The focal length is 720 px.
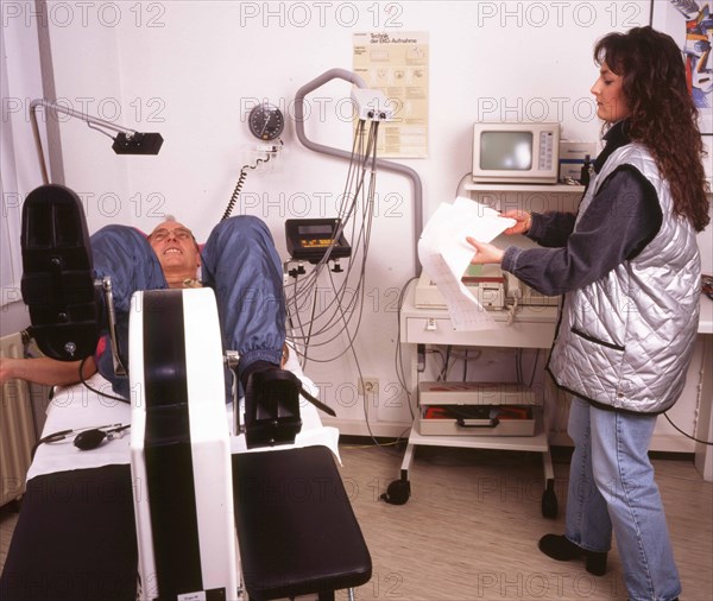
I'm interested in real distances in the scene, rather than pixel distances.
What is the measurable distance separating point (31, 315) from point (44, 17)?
1927 mm

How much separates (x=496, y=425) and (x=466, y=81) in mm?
1269

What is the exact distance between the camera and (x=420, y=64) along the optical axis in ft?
8.71

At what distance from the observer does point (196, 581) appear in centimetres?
105

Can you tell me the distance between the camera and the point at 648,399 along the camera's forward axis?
5.76ft

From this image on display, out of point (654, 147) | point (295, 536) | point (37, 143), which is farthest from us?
point (37, 143)

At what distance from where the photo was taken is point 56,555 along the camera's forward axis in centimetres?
127

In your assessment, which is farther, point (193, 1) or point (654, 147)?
point (193, 1)

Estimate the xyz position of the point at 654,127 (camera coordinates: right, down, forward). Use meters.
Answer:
(0.68, -0.40, 1.64)

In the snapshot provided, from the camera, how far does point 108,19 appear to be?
2.81 metres

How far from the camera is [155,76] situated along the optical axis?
9.36 feet

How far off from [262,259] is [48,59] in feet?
4.59

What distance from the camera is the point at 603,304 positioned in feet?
5.72

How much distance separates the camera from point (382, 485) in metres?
2.65

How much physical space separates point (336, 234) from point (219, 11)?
106cm

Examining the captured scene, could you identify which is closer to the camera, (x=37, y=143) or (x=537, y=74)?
(x=37, y=143)

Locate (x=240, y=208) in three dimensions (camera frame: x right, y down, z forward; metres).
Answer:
(-0.47, -0.38, 2.93)

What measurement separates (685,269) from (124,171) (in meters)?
2.18

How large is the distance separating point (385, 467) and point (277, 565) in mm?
1587

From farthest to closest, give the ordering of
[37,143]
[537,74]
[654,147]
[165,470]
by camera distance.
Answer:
[537,74] → [37,143] → [654,147] → [165,470]

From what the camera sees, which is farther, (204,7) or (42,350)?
(204,7)

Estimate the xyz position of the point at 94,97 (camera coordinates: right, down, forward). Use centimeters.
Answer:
(-102, -79, 280)

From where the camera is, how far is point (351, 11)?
8.75 feet
